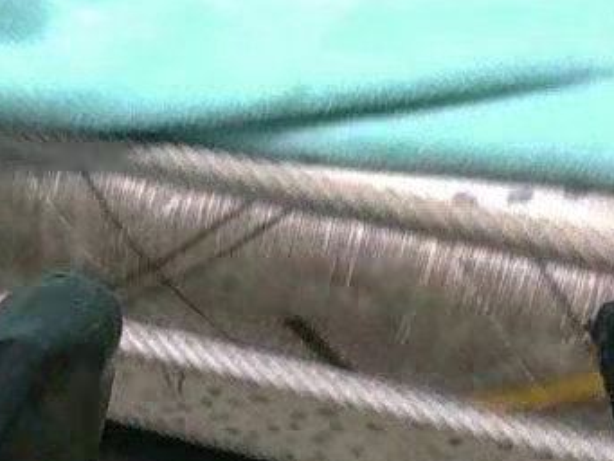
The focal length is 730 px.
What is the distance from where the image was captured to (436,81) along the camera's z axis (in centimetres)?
24.3

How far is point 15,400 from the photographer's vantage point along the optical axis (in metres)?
0.066

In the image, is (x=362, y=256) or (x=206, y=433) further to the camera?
(x=206, y=433)

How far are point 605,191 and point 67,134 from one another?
0.550 feet

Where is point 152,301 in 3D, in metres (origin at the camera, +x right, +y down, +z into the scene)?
(-0.051, 0.024, 0.240)

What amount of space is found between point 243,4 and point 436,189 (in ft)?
0.318

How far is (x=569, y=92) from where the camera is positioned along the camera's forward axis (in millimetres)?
249

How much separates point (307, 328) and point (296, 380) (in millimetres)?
25

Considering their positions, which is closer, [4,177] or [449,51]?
[4,177]

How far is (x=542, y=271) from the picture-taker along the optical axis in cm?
21.4

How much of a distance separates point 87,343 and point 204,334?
0.165 meters

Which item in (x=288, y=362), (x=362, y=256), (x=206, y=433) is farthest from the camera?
(x=206, y=433)

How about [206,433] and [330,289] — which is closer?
[330,289]

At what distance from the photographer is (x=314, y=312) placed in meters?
0.229

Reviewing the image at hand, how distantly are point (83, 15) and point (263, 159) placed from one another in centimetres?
8.3

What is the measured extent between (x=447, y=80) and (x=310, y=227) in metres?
0.071

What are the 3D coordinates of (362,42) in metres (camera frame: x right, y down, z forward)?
(0.019, -0.063, 0.250)

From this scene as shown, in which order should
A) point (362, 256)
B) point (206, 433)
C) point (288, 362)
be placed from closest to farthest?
1. point (362, 256)
2. point (288, 362)
3. point (206, 433)

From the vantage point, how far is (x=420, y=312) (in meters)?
0.221

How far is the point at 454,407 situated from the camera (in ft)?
0.784

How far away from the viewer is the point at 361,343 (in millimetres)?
232

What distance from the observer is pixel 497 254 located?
8.47 inches

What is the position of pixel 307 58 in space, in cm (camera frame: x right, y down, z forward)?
(0.0, -5.6, 24.3)
